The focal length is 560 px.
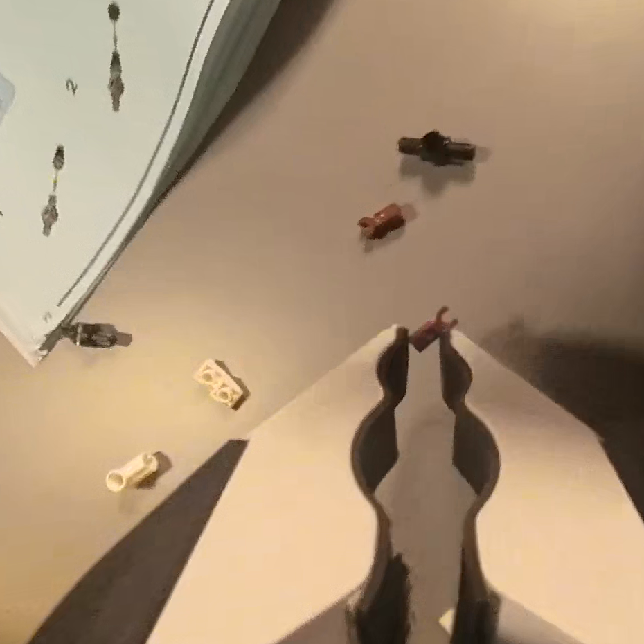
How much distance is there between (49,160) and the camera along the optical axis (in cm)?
23.7

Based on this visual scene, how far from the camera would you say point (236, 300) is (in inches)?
7.87

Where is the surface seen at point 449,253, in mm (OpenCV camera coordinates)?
(41, -20, 170)

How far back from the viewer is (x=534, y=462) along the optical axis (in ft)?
0.275

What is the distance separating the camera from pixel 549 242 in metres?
0.157

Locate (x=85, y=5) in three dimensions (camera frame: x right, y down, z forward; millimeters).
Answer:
(-74, -102, 222)

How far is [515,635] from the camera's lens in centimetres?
6.2

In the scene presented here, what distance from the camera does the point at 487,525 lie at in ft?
0.240

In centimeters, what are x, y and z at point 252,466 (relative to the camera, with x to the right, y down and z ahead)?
(-1.0, 2.4, 9.2)

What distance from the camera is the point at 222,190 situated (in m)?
0.207

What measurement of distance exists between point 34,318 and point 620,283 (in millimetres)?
206

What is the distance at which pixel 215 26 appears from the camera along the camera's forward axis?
0.188 metres

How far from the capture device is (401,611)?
16.3 cm
